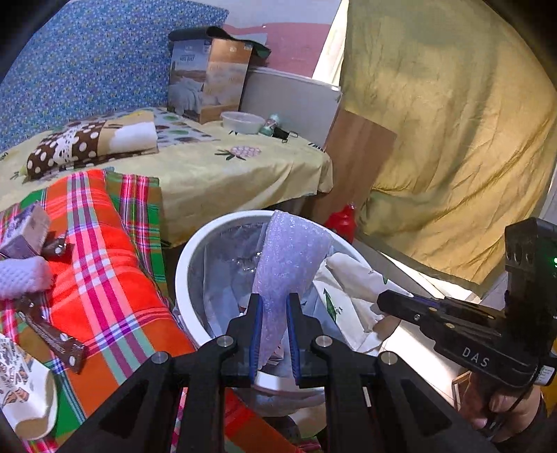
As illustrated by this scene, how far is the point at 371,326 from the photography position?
154 mm

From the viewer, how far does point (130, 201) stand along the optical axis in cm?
34.3

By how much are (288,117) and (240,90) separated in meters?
0.356

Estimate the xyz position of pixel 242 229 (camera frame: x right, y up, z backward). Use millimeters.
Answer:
(-47, 21, -292)

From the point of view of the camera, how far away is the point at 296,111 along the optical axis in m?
0.957

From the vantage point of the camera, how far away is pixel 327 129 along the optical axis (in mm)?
904

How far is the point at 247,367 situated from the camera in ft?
0.223

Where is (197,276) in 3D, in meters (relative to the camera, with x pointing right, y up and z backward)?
(-0.092, -0.037, -0.237)

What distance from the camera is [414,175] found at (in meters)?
0.809

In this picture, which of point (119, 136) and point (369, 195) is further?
point (369, 195)

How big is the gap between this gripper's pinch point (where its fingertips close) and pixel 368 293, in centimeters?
8.1

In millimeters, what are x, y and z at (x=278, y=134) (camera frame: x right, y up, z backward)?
(10, 549, -976)

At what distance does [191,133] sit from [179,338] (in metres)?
0.887

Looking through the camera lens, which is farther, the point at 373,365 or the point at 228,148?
the point at 228,148

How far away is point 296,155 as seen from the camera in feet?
2.674

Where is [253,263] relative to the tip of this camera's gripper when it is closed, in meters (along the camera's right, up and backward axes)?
(-0.035, 0.006, -0.194)

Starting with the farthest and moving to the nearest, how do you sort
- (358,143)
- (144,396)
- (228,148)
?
(358,143)
(228,148)
(144,396)

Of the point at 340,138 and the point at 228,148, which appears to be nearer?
the point at 228,148

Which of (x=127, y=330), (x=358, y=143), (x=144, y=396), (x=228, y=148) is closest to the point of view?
(x=144, y=396)

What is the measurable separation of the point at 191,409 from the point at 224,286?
266mm

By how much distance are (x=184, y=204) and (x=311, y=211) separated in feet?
2.530

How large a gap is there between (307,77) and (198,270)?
3.598 ft

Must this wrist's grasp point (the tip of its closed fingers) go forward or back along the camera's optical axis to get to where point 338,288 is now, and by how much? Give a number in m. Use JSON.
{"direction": "forward", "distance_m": 0.051}

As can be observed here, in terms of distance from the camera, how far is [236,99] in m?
1.042

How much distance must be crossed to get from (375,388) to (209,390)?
0.055m

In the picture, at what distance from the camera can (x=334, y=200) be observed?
1038 millimetres

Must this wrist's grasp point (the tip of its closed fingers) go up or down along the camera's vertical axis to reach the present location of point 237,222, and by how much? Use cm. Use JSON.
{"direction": "up", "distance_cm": 6.4}
